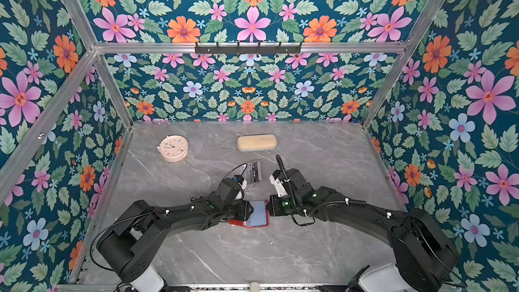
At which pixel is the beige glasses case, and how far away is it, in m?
(252, 142), 1.106 m
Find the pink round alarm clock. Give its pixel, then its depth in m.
(173, 148), 1.106 m
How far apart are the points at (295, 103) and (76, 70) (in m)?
0.902
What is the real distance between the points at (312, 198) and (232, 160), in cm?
50.3
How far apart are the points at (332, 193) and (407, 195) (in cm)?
57.2
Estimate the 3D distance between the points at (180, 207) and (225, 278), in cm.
36.8
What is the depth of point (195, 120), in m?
1.272
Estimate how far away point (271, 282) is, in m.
0.795
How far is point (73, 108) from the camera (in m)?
0.879
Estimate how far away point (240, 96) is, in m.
1.158
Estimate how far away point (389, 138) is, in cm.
110.0
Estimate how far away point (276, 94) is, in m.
1.144
